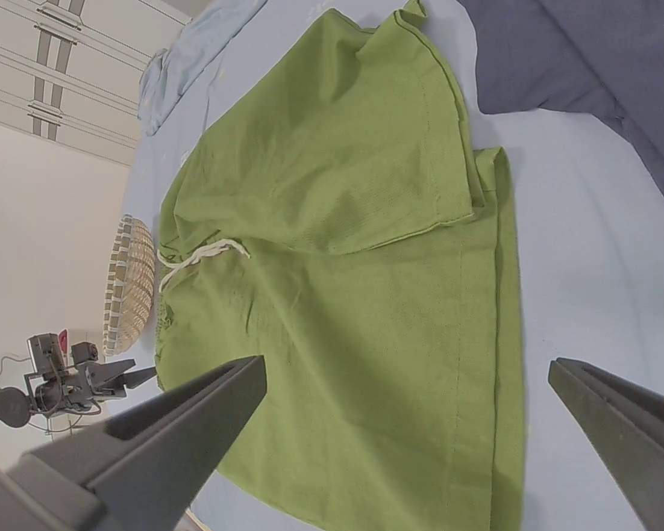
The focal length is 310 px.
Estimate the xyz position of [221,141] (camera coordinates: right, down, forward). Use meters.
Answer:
(-0.123, -0.128, 0.319)

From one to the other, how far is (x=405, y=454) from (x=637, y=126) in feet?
0.679

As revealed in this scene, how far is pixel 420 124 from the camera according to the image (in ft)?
0.606

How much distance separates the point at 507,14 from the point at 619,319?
20.0 cm

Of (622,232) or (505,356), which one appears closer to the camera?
(622,232)

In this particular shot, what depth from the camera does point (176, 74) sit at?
75.9 centimetres

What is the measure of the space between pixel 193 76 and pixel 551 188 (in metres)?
0.879

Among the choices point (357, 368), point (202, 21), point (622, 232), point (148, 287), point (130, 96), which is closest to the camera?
point (622, 232)

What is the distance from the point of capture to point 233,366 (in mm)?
92

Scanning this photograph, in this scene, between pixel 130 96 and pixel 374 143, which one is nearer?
pixel 374 143

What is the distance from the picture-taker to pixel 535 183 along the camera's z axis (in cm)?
13.6

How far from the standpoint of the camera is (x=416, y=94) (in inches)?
7.48

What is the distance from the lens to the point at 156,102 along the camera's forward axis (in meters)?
0.884

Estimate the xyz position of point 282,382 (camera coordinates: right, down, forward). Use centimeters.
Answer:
(-4.2, 9.5, 25.6)

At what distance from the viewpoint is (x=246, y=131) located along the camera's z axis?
29.6 centimetres

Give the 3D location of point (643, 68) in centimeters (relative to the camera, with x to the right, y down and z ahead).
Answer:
(14.4, -8.9, 8.0)

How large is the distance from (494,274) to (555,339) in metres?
0.044

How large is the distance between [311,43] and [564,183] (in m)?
0.248

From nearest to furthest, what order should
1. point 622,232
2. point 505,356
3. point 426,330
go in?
point 622,232, point 505,356, point 426,330

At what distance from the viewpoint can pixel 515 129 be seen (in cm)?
14.5

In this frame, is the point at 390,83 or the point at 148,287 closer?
the point at 390,83

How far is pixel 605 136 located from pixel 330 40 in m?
0.239

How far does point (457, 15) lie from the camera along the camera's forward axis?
0.180 metres
